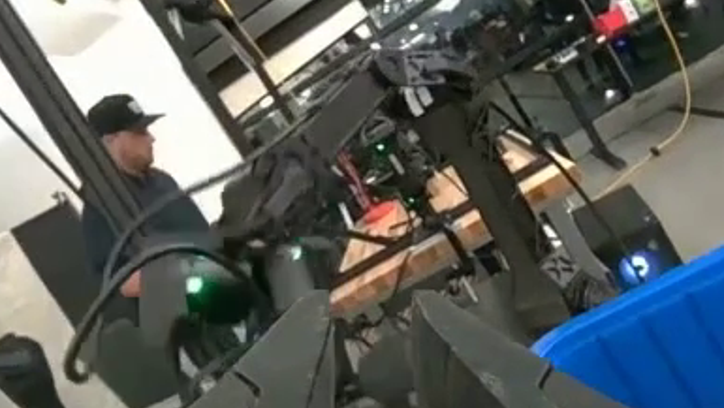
Q1. What depth would a depth sensor at the camera report for the spot at (299, 309)? A rough figure will do.
A1. 0.1 metres

Q2. Which one is more in the foreground, the spot at (501, 375) or the spot at (692, 153)?
A2. The spot at (501, 375)

Q3. From this vantage point, how far off is the spot at (463, 243)? A rough figure will do.
A3. 1.7 metres

